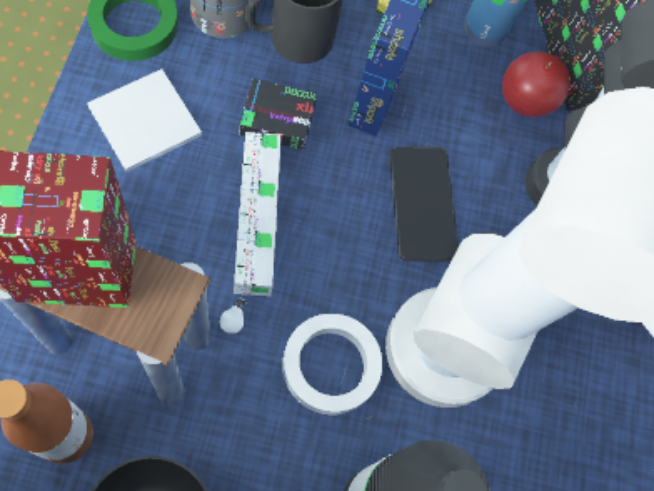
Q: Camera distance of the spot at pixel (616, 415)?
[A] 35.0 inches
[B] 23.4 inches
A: A
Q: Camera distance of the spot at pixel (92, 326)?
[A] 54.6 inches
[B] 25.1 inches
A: B
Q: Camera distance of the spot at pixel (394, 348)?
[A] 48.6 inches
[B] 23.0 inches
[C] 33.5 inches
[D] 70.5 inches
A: C
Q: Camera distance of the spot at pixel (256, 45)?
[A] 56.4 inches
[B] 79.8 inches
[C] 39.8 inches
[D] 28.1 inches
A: C
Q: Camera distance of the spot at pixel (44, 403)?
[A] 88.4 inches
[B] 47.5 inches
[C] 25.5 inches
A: C
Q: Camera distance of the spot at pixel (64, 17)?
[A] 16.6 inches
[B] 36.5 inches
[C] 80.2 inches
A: C
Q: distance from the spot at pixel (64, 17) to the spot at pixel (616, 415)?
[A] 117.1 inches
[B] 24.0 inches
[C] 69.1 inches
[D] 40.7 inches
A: C
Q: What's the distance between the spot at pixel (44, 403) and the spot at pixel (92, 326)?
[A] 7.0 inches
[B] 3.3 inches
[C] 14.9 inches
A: B
